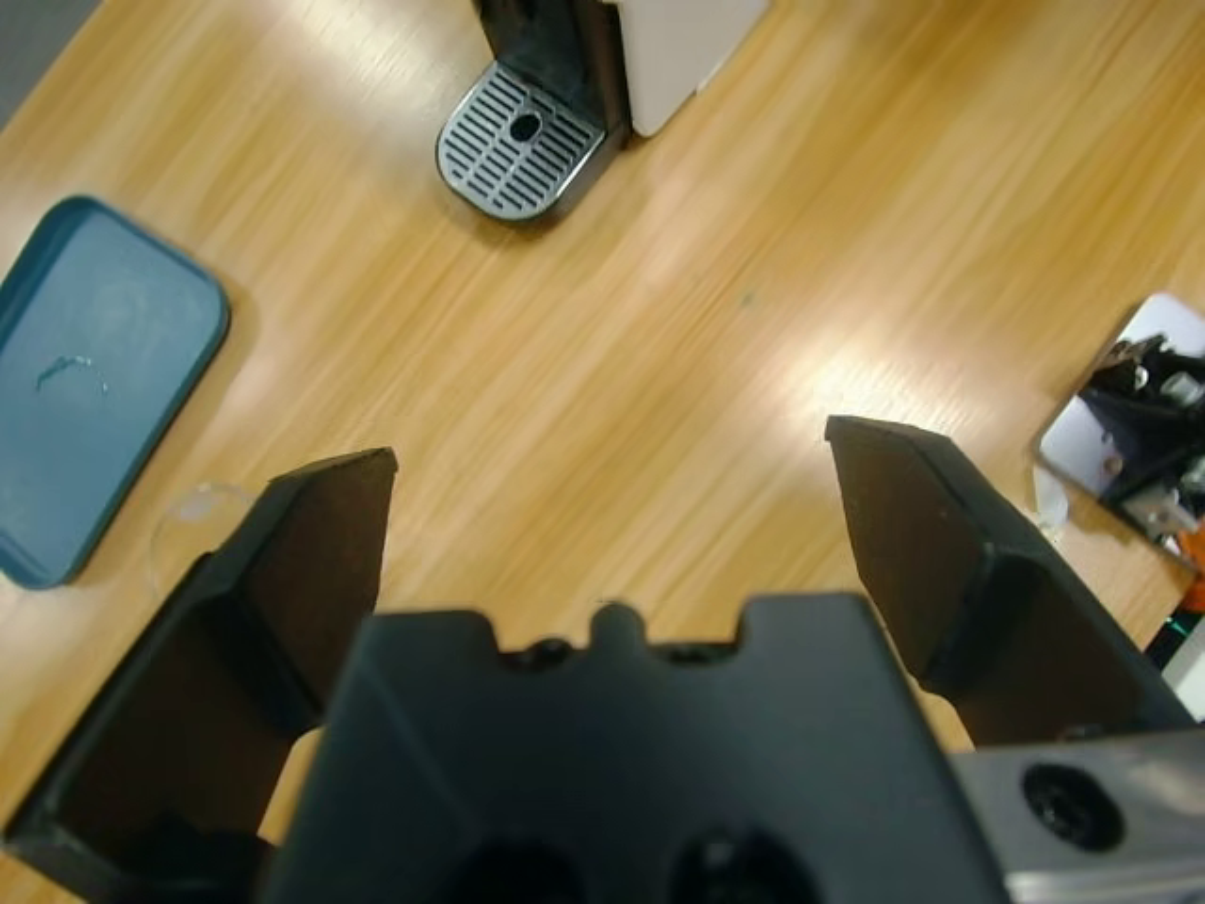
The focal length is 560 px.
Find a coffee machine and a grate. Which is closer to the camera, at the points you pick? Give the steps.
Coffee machine: at (584, 76), depth ≈ 27.9 cm
Grate: at (516, 145), depth ≈ 31.5 cm
Depths: 27.9 < 31.5
Closer: coffee machine
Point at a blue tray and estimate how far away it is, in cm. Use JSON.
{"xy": [115, 321], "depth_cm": 36.3}
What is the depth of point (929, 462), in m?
0.089
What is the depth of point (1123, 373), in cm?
26.6
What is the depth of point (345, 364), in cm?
34.6
